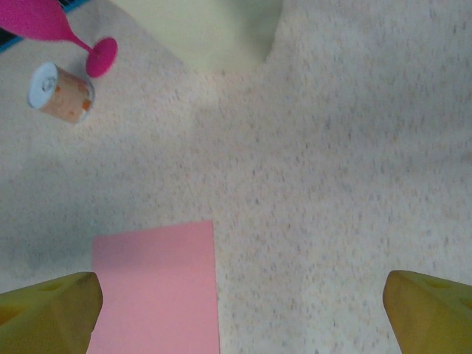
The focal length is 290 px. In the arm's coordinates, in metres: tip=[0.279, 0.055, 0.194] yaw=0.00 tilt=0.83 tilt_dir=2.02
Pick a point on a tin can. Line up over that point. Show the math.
Tin can: pixel (57, 94)
Going straight down, the gripper lands at: (333, 268)
Offset right in the image ≈ -0.355 m
Offset up in the image ≈ 0.245 m
Image right, in the arm's axes = (cos(yaw), sin(yaw)) = (cos(0.00), sin(0.00)) = (1.000, 0.000)
Image up, in the arm's axes = (-sin(yaw), cos(yaw)) = (0.000, 1.000)
Move = offset right × image right + offset up × image up = -0.355 × (1.000, 0.000) + 0.245 × (0.000, 1.000) = (-0.355, 0.245) m
Target = tip + move = (0.279, 0.055) + (-0.355, 0.245) = (-0.076, 0.300) m
Length of the move = √((-0.355)² + 0.245²) = 0.431 m
Already lined up (within 0.02 m)? 0.431 ≥ 0.02, so no
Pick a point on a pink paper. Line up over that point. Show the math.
Pink paper: pixel (156, 273)
Going straight down, the gripper lands at: (333, 268)
Offset right in the image ≈ -0.201 m
Offset up in the image ≈ -0.006 m
Image right, in the arm's axes = (cos(yaw), sin(yaw)) = (cos(0.00), sin(0.00)) = (1.000, 0.000)
Image up, in the arm's axes = (-sin(yaw), cos(yaw)) = (0.000, 1.000)
Move = offset right × image right + offset up × image up = -0.201 × (1.000, 0.000) + (-0.006) × (0.000, 1.000) = (-0.201, -0.006) m
Target = tip + move = (0.279, 0.055) + (-0.201, -0.006) = (0.078, 0.049) m
Length of the move = √((-0.201)² + (-0.006)²) = 0.201 m
Already lined up (within 0.02 m)? 0.201 ≥ 0.02, so no
